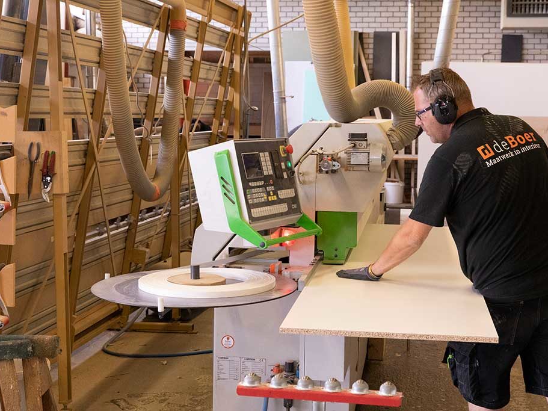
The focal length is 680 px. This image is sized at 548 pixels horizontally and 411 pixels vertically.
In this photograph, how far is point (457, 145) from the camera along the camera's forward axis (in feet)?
7.09

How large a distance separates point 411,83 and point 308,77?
5.18 feet

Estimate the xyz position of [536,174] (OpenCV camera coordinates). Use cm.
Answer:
(84, -10, 217)

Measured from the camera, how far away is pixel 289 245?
2.66 m

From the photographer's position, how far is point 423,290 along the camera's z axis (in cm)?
231

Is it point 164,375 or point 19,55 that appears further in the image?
point 164,375

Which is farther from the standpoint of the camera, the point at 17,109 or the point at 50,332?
the point at 50,332

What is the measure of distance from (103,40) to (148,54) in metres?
1.21

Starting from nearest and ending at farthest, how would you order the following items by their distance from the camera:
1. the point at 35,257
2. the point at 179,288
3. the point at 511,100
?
the point at 179,288 < the point at 35,257 < the point at 511,100

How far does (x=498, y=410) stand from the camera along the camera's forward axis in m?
2.27

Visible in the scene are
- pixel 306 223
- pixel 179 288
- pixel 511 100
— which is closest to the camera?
pixel 179 288

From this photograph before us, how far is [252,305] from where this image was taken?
2634 millimetres

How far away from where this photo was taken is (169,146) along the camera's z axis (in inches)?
153

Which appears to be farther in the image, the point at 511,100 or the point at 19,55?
the point at 511,100

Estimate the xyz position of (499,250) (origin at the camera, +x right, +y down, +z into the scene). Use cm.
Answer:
(72, 14, 216)

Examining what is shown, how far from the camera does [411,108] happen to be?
3.01 m

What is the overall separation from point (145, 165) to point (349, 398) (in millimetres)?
2827

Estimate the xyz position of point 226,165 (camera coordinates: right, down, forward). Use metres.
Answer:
(-0.16, -0.13, 2.24)

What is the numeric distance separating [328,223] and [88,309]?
205cm

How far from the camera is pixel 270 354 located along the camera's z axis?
2623mm

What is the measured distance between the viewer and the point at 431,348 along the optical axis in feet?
13.8

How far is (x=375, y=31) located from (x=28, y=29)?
766 centimetres

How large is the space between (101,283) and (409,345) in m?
2.48
